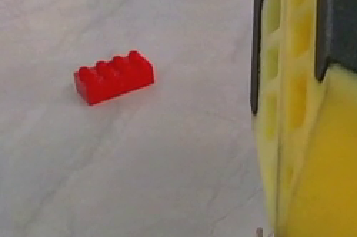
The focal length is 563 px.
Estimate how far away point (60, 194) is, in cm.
39.3
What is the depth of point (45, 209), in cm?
38.1
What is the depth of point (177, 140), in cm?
44.5
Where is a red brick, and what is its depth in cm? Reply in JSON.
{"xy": [113, 77], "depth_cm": 49.2}
